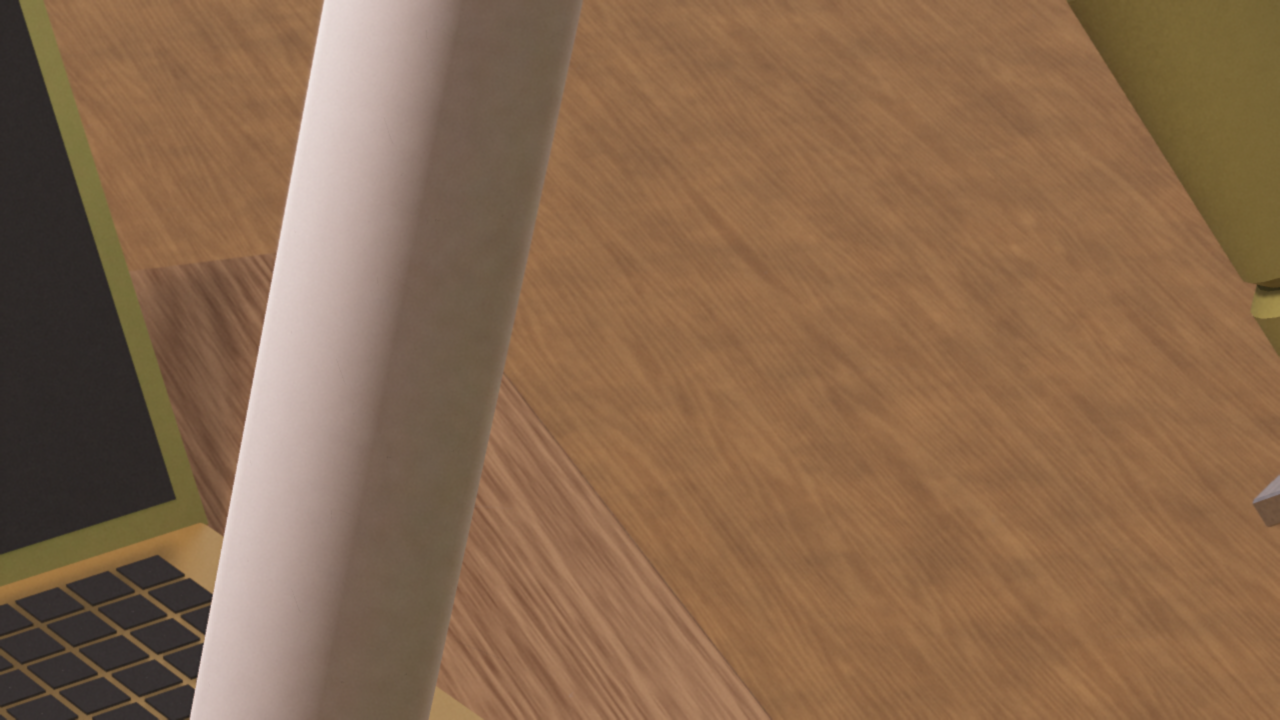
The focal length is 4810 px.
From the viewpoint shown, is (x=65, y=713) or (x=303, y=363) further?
(x=65, y=713)

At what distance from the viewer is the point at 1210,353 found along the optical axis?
133.10 inches

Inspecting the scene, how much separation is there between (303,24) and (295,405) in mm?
2984

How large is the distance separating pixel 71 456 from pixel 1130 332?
1916 mm

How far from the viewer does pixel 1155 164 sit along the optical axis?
367.6cm

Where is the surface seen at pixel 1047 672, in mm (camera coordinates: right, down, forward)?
(252, 193, 2968)

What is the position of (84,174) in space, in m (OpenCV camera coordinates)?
(-0.183, -0.061, 1.588)

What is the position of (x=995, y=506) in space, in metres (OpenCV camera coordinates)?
(0.234, 0.096, 3.163)

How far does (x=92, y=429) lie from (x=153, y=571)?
53 mm

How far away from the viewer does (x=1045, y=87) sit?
12.485 ft

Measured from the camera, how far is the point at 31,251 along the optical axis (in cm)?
157.2

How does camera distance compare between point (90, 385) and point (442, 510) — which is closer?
point (442, 510)

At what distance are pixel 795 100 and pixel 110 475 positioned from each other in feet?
7.300

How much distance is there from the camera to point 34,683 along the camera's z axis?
1.489 metres

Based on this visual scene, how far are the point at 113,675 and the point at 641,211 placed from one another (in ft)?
6.854

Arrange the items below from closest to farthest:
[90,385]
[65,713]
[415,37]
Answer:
[415,37]
[65,713]
[90,385]

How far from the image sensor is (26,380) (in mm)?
1563

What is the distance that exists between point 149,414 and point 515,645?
0.484 ft

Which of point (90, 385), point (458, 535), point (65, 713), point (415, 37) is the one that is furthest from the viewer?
point (90, 385)

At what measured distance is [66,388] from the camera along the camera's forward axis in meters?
1.570

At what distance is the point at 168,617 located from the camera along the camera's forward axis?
5.024ft

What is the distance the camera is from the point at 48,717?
1.471 metres
